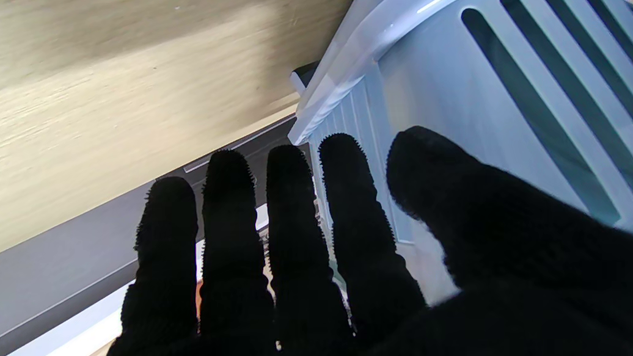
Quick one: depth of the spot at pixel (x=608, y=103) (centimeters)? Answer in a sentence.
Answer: The depth of the spot at pixel (x=608, y=103) is 14.0 cm.
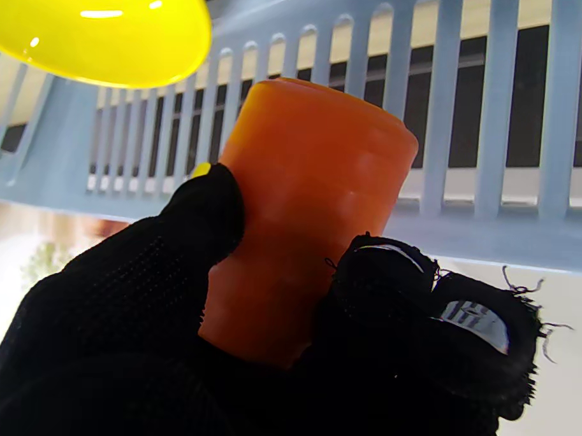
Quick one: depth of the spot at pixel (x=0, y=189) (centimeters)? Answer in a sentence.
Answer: The depth of the spot at pixel (x=0, y=189) is 27.0 cm.
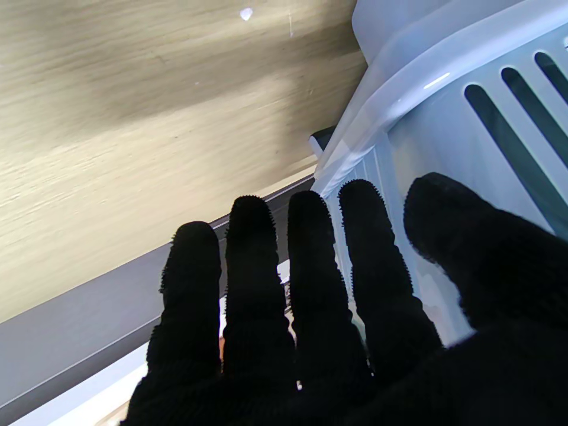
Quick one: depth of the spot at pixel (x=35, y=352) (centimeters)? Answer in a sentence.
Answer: The depth of the spot at pixel (x=35, y=352) is 48.8 cm.
